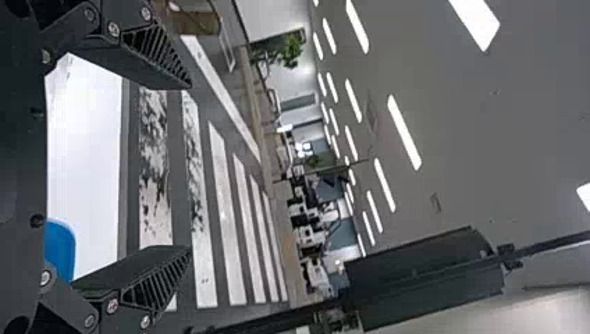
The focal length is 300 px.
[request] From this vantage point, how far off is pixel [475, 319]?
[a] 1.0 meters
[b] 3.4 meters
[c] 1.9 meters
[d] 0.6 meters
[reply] [c] 1.9 meters
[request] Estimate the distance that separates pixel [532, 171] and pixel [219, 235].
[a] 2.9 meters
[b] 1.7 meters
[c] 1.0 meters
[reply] [a] 2.9 meters
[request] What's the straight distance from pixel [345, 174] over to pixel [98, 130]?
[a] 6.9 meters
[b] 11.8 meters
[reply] [a] 6.9 meters
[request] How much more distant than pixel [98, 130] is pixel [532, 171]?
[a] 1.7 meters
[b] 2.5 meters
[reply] [a] 1.7 meters
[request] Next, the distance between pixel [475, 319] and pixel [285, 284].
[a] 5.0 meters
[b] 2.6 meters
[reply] [a] 5.0 meters
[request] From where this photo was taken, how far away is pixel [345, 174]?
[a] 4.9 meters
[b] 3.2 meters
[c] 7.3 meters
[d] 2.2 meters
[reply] [c] 7.3 meters
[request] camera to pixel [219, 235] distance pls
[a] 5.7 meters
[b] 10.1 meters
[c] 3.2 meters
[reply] [c] 3.2 meters
